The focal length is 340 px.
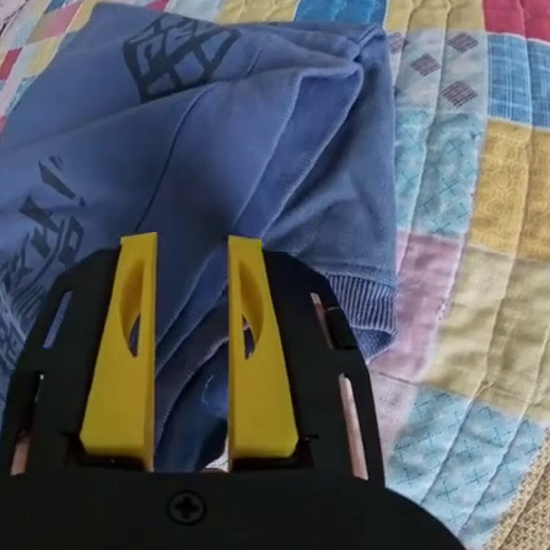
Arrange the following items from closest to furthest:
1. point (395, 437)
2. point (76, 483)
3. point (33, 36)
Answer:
point (76, 483) → point (395, 437) → point (33, 36)

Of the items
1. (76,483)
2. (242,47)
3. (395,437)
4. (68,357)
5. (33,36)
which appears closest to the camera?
(76,483)

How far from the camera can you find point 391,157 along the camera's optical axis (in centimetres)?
18.6

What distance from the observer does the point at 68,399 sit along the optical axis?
0.198 feet

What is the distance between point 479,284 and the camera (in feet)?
0.544

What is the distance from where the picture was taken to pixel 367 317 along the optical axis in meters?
0.170

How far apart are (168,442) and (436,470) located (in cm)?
14.6

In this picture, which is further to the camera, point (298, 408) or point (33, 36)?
point (33, 36)

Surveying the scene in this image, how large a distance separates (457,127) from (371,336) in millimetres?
126

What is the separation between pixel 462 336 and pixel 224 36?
9.53 inches

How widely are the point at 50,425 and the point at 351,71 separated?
215 mm

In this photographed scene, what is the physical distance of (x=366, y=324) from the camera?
0.170 metres

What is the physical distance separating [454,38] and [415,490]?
0.266 m

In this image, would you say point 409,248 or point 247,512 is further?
point 409,248

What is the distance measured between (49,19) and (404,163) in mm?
621

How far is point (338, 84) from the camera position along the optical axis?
0.603 feet

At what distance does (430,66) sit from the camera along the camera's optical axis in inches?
7.51

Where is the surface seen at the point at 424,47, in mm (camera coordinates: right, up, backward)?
(110, 146, -195)

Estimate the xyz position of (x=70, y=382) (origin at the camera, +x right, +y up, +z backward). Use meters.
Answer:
(-0.042, -0.024, -0.063)

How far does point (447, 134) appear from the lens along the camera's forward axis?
0.180 m

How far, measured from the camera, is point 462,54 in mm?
184

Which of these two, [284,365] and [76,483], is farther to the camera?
[284,365]

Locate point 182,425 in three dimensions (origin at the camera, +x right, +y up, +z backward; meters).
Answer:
(-0.050, -0.088, -0.185)
